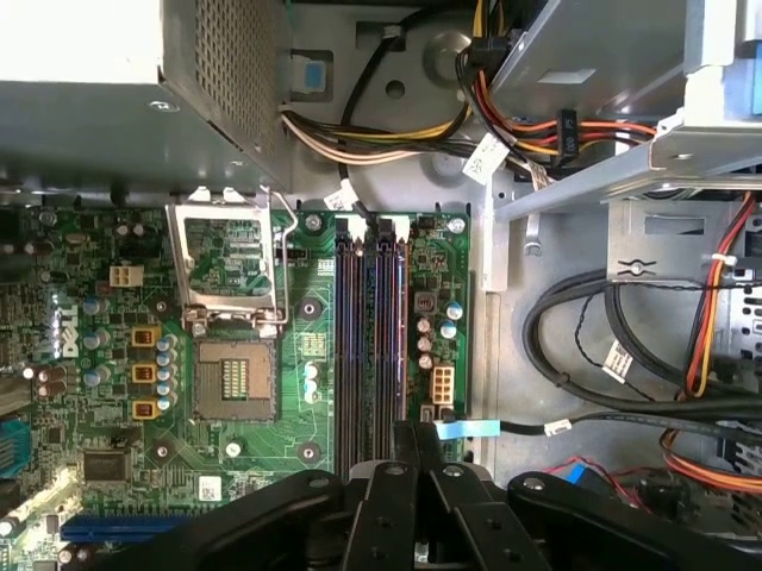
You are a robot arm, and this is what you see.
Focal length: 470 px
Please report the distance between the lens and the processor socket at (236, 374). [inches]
9.4in
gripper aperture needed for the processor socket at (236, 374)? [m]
0.040m
